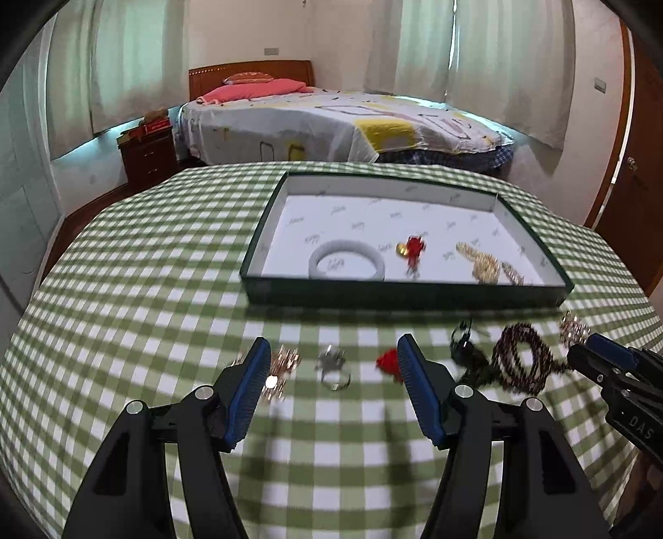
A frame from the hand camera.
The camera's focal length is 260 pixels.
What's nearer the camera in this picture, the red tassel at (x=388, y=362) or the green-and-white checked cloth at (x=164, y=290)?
The red tassel.
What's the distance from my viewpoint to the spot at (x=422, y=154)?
27.0 inches.
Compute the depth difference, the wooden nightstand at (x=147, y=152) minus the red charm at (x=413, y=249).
46.8 inches.
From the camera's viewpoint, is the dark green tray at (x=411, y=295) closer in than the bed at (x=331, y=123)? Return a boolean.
True
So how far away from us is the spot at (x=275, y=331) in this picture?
7.3 inches.
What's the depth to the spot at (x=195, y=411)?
2.4 inches.
